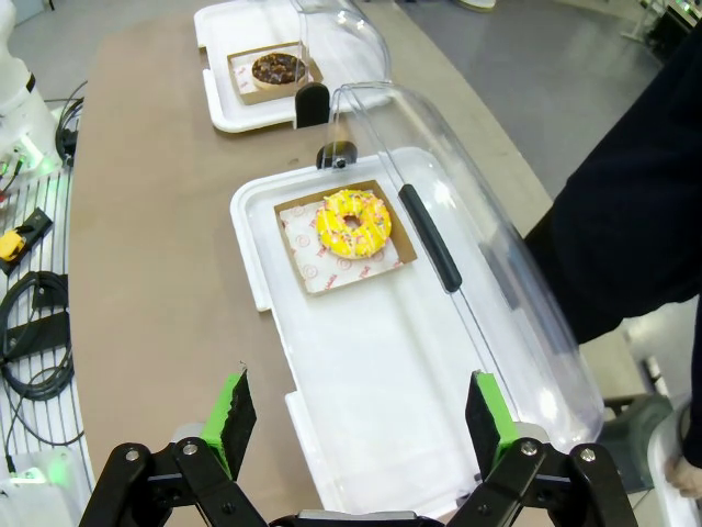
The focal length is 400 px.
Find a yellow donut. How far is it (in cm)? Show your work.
Location: (349, 242)
Edge pixels: (316, 224), (391, 224)
Apparent span = 391 - 316 = 75 px
Actual span ≈ 9.3 cm
Distance from the camera = focal length * actual span / apparent span = 400 * 9.3 / 75 = 49.6 cm
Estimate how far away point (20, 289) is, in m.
0.565
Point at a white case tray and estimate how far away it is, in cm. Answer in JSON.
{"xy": [237, 26], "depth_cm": 71.1}
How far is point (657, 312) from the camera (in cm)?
157.2
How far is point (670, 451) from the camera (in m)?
0.423
